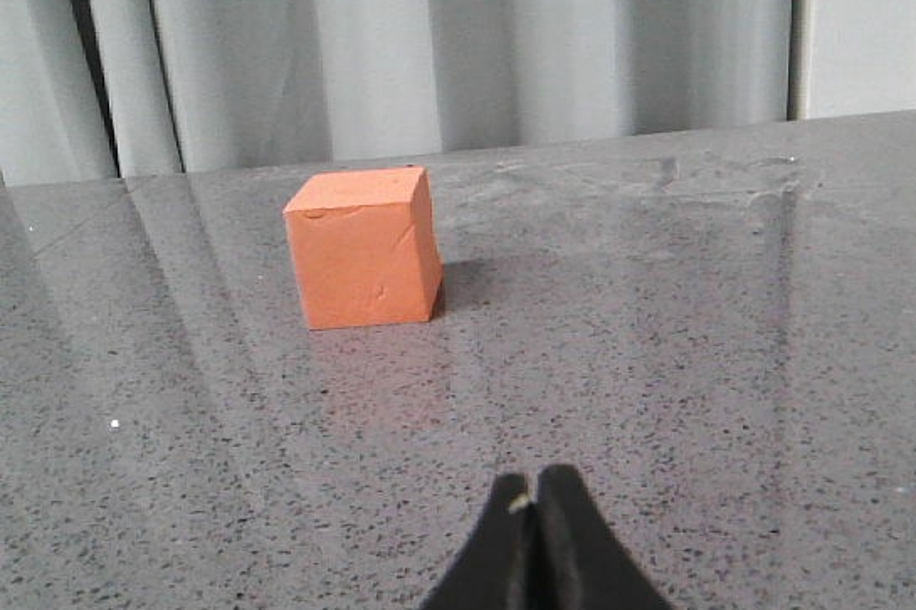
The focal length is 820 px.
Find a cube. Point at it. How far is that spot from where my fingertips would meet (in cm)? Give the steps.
Where the fingertips would meet: at (549, 532), depth ≈ 11.7 cm
Cube: at (360, 226), depth ≈ 36.9 cm
Forward = object depth − fingertip depth = 36.9 − 11.7 = 25.2 cm
Right of the fingertips ≈ -8.3 cm
Down from the fingertips ≈ -6.9 cm
Distance = √(forward² + right² + down²) = √(25.2² + (-8.3)² + (-6.9)²) = 27.4 cm
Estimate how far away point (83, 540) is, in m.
0.271
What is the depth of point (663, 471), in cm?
27.1
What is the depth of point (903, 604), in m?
0.209
